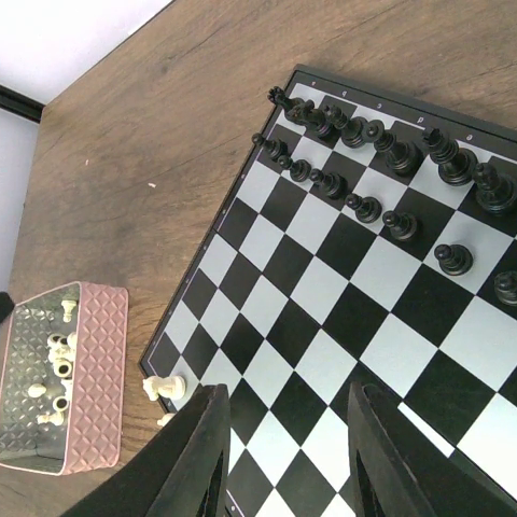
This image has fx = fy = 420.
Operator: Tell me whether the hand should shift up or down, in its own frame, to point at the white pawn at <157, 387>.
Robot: Down.
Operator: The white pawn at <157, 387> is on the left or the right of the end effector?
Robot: Left.
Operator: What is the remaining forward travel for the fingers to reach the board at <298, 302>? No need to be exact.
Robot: Roughly 16 centimeters.
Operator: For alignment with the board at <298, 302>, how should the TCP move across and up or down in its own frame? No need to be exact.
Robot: Right 1 centimeter, down 7 centimeters.
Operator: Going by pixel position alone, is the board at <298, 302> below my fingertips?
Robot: No.
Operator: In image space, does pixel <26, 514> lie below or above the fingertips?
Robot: In the image, pixel <26, 514> is below the fingertips.
